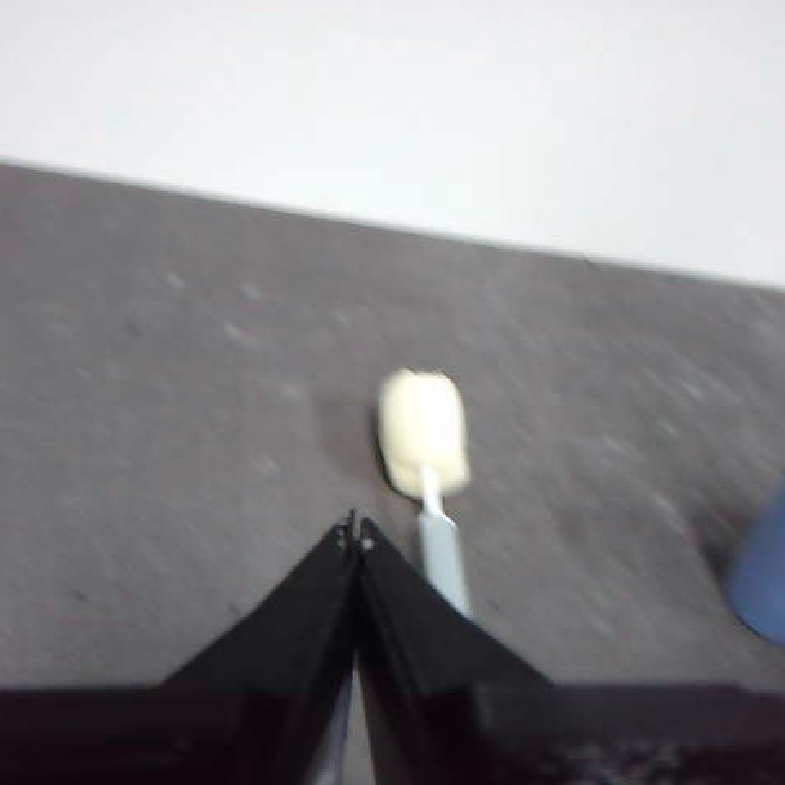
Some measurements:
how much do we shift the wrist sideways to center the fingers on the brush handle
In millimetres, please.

Right: 47 mm.

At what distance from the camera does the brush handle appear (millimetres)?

421 mm.

